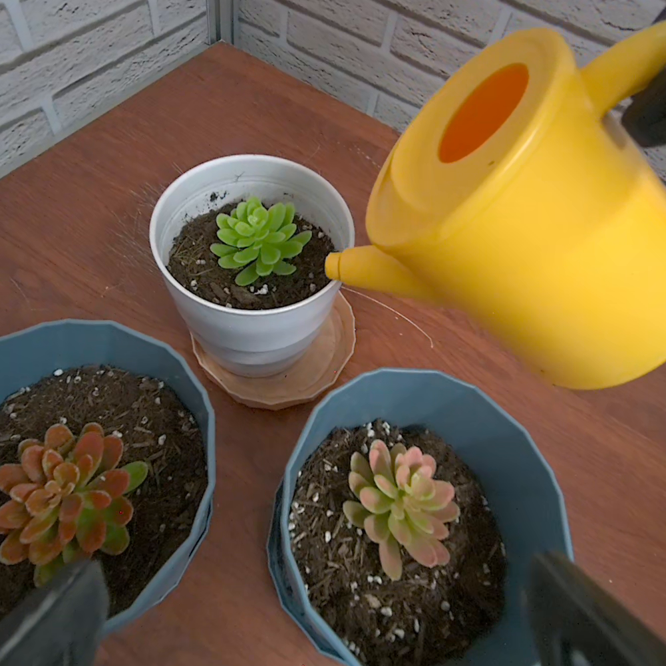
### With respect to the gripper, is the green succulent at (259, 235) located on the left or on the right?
left

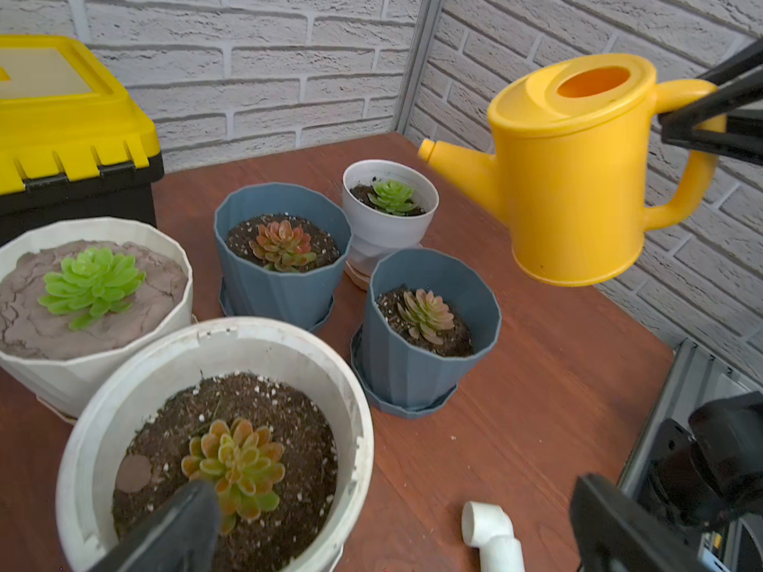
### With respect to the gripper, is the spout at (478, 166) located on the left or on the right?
right

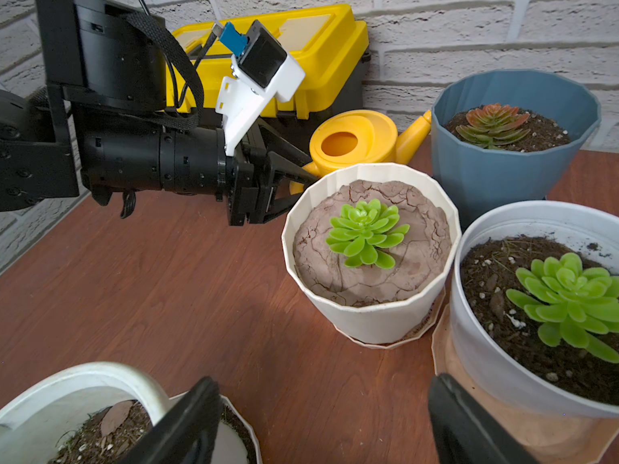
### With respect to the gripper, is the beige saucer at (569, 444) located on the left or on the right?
right

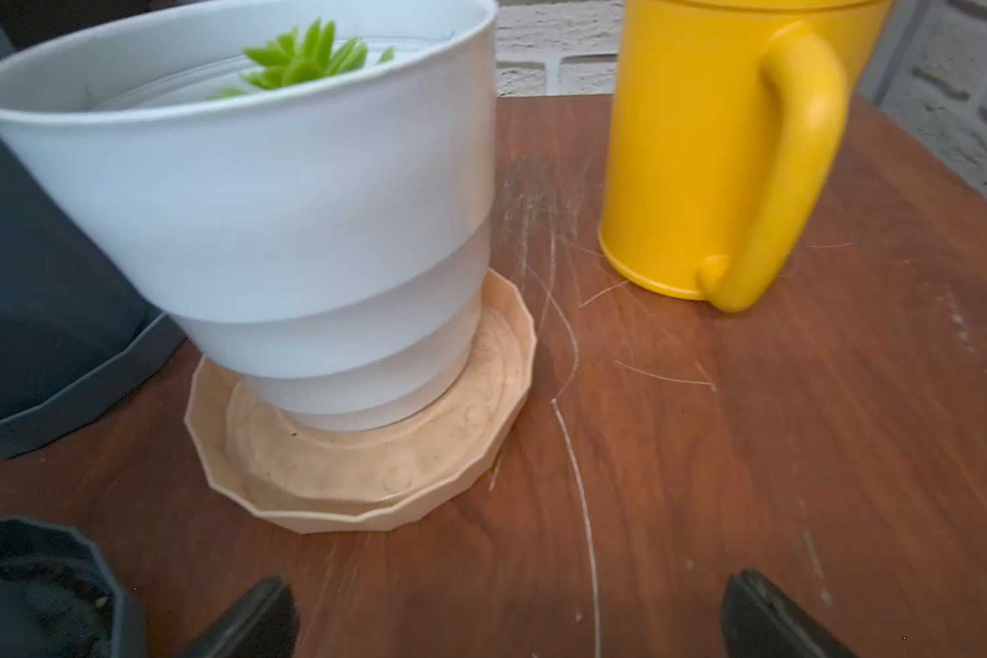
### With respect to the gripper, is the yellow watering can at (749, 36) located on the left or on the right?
right

